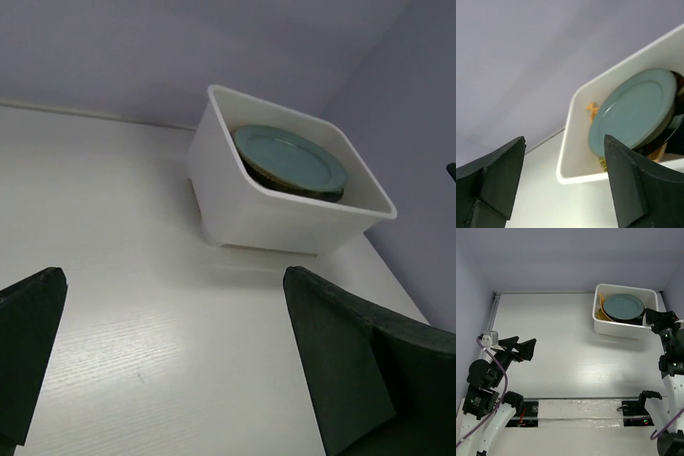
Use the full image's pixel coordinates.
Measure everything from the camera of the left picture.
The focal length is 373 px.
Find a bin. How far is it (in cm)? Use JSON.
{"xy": [261, 214], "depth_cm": 56.1}
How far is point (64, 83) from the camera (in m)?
0.681
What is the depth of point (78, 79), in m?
0.684
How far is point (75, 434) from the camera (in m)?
0.384
